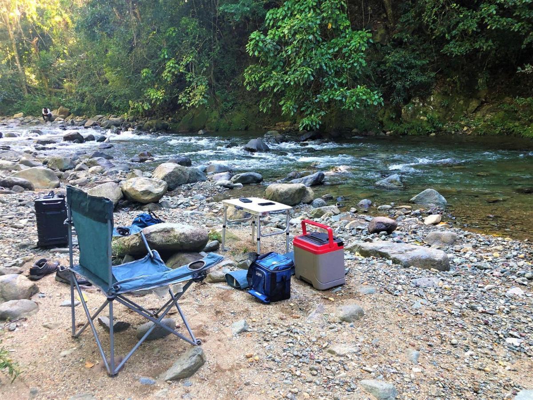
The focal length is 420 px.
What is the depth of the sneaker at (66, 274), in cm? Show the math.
Opposite edges: (56, 271), (91, 285)
True size across the view ≈ 33.3 cm
Size in the image = √((91 - 56)² + (285 - 271)²) = 38 px
Depth = focal length · true size / size in the image = 420 · 33.3 / 38 = 368.1 cm
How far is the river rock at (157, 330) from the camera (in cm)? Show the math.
Opposite edges: (135, 334), (175, 325)
True size across the view ≈ 28.2 cm
Size in the image = √((175 - 135)² + (334 - 325)²) = 41 px
Depth = focal length · true size / size in the image = 420 · 28.2 / 41 = 288.9 cm
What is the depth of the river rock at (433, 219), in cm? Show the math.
Opposite edges: (423, 220), (441, 219)
True size across the view ≈ 26.0 cm
Size in the image = √((441 - 423)² + (220 - 219)²) = 18 px
Depth = focal length · true size / size in the image = 420 · 26.0 / 18 = 606.7 cm
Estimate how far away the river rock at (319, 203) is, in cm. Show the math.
Opposite edges: (311, 205), (326, 202)
True size across the view ≈ 26.4 cm
Size in the image = √((326 - 311)² + (205 - 202)²) = 15 px
Depth = focal length · true size / size in the image = 420 · 26.4 / 15 = 739.2 cm
